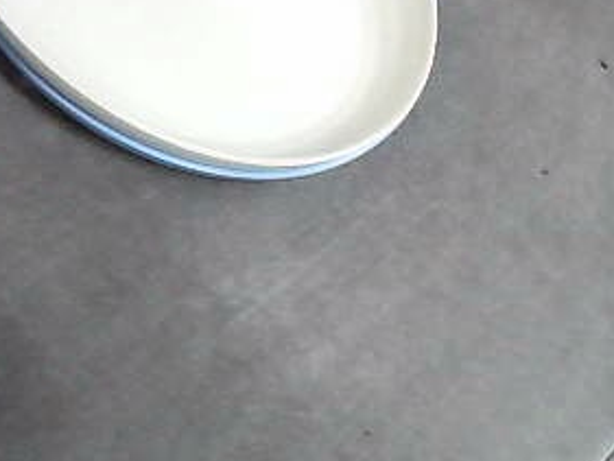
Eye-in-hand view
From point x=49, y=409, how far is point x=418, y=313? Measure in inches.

6.0 inches.

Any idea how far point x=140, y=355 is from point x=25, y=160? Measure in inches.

3.2 inches.

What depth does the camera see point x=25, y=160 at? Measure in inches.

14.1 inches.

